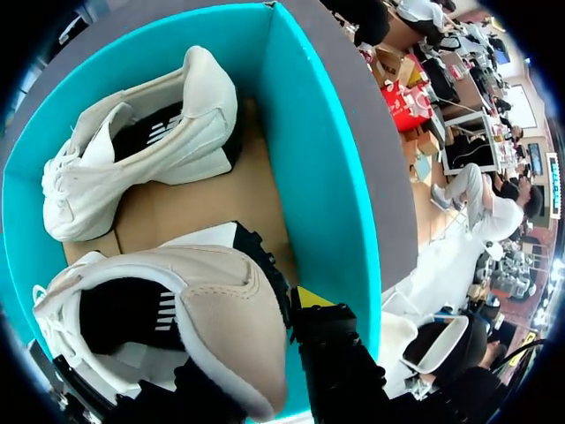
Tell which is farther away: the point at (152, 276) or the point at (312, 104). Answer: The point at (312, 104)
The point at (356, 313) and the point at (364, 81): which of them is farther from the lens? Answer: The point at (364, 81)
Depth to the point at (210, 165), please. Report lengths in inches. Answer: Approx. 6.6 inches
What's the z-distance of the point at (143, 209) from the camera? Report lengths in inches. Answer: Approx. 6.8 inches
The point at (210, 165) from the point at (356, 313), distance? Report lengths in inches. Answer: Approx. 6.8 inches
